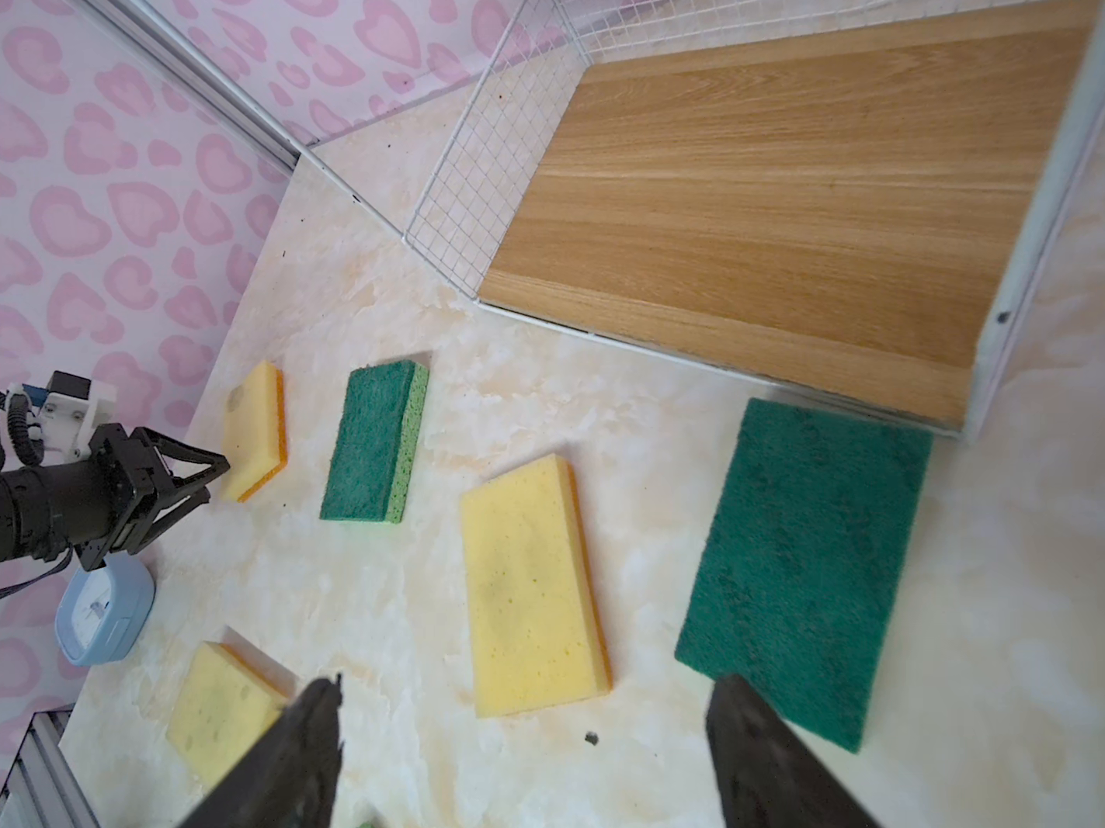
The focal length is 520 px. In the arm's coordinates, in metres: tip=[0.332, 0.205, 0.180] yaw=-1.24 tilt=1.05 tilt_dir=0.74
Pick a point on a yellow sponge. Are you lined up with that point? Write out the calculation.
Yellow sponge: at (533, 621)
Where the gripper would land if lowered straight down: (747, 691)
Error right in the image ≈ -0.092 m
Error up in the image ≈ 0.030 m
Image right, in the arm's axes = (cos(yaw), sin(yaw)) = (cos(-1.24), sin(-1.24)) = (0.325, -0.946)
Image up, in the arm's axes = (-sin(yaw), cos(yaw)) = (0.946, 0.325)
Move = error right × image right + error up × image up = -0.092 × (0.325, -0.946) + 0.030 × (0.946, 0.325) = (-0.002, 0.097) m
Target = tip + move = (0.332, 0.205) + (-0.002, 0.097) = (0.330, 0.302) m
Length of the move = √((-0.002)² + 0.097²) = 0.097 m
Lined up (within 0.02 m)? 0.097 ≥ 0.02, so no
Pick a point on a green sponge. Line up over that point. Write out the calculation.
Green sponge: at (807, 540)
Where the gripper would land if lowered straight down: (747, 691)
Error right in the image ≈ 0.038 m
Error up in the image ≈ 0.050 m
Image right, in the arm's axes = (cos(yaw), sin(yaw)) = (cos(-1.24), sin(-1.24)) = (0.325, -0.946)
Image up, in the arm's axes = (-sin(yaw), cos(yaw)) = (0.946, 0.325)
Move = error right × image right + error up × image up = 0.038 × (0.325, -0.946) + 0.050 × (0.946, 0.325) = (0.060, -0.020) m
Target = tip + move = (0.332, 0.205) + (0.060, -0.020) = (0.392, 0.185) m
Length of the move = √(0.060² + (-0.020)²) = 0.063 m
Lined up before moving (within 0.02 m)? 0.063 ≥ 0.02, so no
